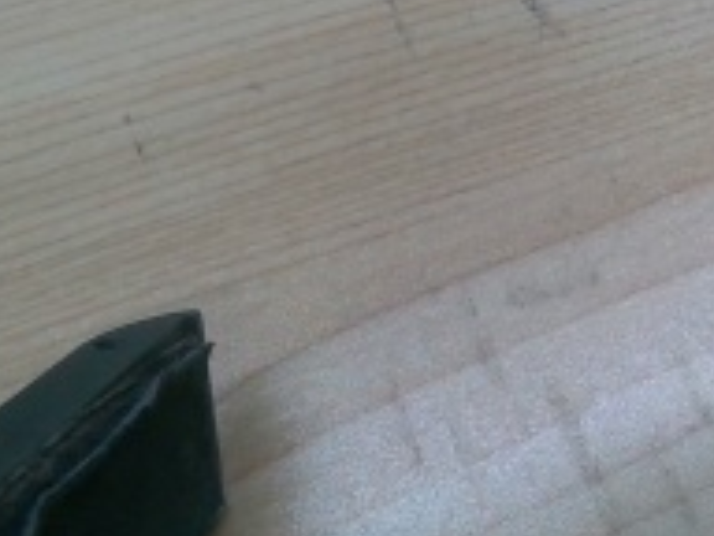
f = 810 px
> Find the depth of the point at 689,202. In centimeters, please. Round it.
Estimated at 11 centimeters.
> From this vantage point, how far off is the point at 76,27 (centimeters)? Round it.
It's about 14 centimeters away.
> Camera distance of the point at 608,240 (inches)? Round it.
4 inches, roughly.
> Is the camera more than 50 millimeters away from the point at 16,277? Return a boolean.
true
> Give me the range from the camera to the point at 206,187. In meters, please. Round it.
About 0.12 meters.
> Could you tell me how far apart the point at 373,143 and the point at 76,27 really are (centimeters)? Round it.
It comes to 5 centimeters.
